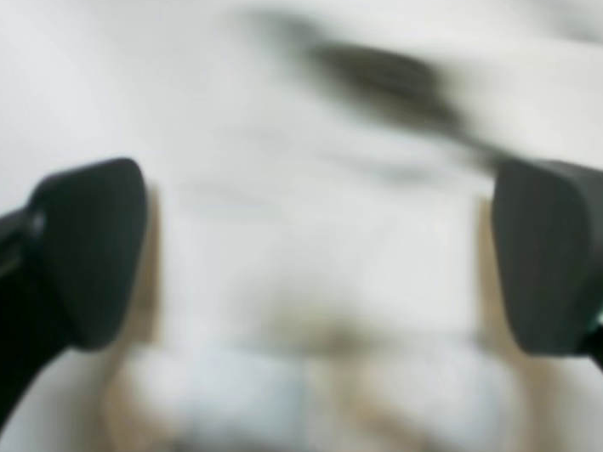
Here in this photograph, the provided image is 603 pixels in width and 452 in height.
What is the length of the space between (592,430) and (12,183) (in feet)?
0.648

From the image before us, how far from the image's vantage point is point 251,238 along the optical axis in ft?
0.437

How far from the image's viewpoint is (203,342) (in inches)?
5.41

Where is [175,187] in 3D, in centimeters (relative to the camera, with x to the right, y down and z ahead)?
(-3.4, -1.1, 12.9)

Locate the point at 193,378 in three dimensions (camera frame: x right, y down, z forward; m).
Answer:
(-0.032, 0.045, 0.139)

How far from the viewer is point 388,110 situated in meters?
0.130

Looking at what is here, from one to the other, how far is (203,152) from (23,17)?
2.15 inches

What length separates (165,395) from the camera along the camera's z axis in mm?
139

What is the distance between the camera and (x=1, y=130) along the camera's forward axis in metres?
0.122

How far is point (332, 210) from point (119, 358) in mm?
74

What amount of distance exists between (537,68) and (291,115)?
74 millimetres

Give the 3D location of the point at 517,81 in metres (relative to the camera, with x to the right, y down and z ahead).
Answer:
(0.064, -0.043, 0.132)

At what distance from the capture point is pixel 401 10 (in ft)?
0.413

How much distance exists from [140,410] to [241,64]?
0.341 ft

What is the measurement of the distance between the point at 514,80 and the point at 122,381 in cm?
14.4

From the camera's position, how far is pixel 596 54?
0.438 ft

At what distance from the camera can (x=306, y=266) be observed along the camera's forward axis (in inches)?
5.35

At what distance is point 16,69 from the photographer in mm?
120
